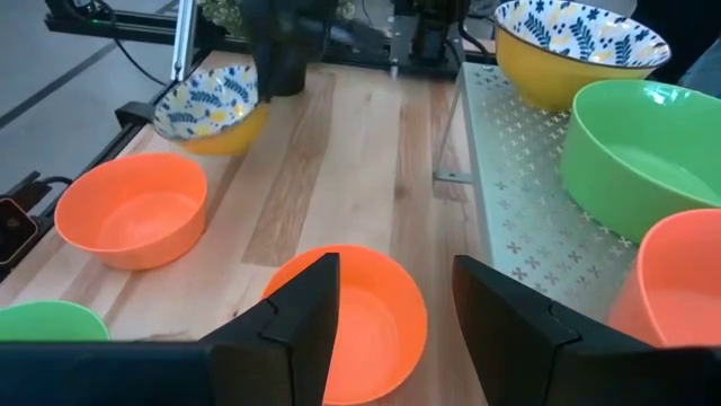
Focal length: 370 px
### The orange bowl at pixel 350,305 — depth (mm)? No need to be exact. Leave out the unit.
305

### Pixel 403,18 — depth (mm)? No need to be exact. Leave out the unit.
582

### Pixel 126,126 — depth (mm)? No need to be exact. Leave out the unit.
466

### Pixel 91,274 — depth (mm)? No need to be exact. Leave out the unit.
311

